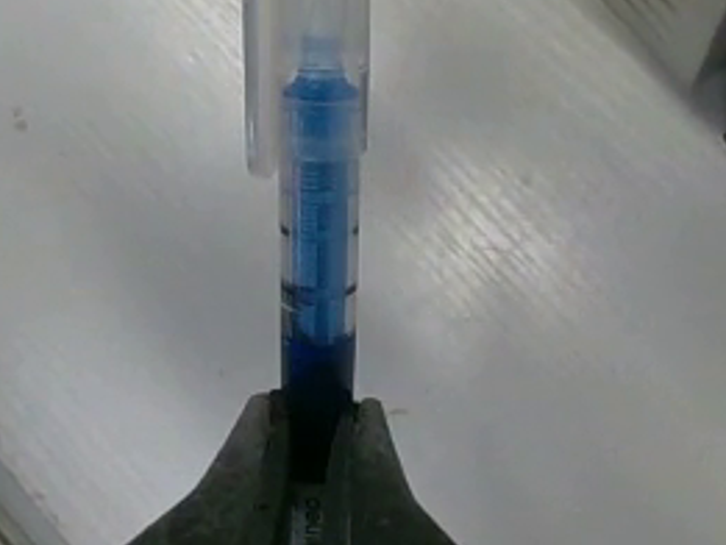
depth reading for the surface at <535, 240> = 0.340 meters
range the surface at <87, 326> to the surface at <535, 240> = 0.149 meters
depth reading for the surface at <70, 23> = 0.376 meters
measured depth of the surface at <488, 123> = 0.346 meters
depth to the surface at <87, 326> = 0.363 meters
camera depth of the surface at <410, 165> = 0.349 meters
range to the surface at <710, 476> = 0.323 meters
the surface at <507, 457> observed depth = 0.334 meters
